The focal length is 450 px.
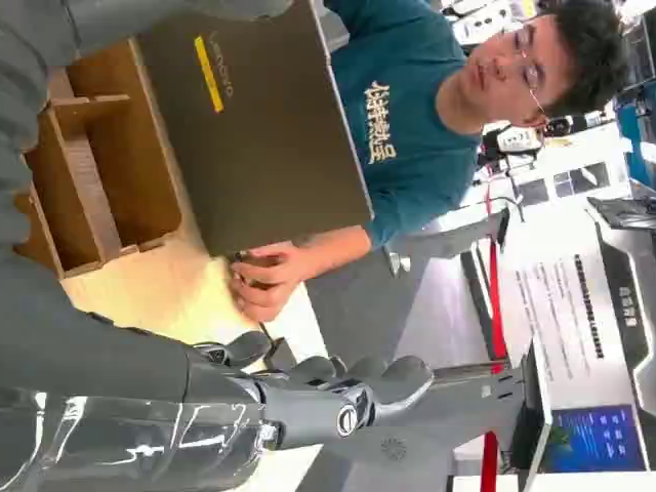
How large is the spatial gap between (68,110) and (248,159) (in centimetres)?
17.8

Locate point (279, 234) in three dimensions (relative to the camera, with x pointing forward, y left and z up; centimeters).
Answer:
(43.7, 4.8, 1.2)

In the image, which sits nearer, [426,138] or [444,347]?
[426,138]

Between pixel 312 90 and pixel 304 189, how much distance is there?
8.5 centimetres

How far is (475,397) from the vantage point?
4.720ft

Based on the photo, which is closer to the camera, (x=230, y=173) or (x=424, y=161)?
(x=230, y=173)

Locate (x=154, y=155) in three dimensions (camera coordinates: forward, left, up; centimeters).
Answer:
(30.7, 12.1, 6.3)

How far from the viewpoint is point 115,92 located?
0.31m

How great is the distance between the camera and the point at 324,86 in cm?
36.1

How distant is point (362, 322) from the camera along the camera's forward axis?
2.64 m

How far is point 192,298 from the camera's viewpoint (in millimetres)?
482

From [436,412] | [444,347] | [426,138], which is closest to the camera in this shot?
[426,138]

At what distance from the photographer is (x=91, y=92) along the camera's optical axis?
1.049 feet

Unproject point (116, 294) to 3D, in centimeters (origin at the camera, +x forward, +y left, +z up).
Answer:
(39.6, 19.1, -4.4)

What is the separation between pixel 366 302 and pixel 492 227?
3.762 ft

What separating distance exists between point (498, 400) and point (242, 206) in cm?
122.6

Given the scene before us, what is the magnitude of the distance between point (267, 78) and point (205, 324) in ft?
0.88

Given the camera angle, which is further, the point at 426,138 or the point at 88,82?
the point at 426,138

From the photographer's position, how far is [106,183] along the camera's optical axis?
1.102ft

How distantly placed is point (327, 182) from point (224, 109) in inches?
5.61

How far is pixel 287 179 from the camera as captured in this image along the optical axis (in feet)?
1.35

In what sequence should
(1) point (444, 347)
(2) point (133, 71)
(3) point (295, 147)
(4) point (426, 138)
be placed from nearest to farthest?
1. (2) point (133, 71)
2. (3) point (295, 147)
3. (4) point (426, 138)
4. (1) point (444, 347)

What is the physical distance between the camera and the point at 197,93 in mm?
460
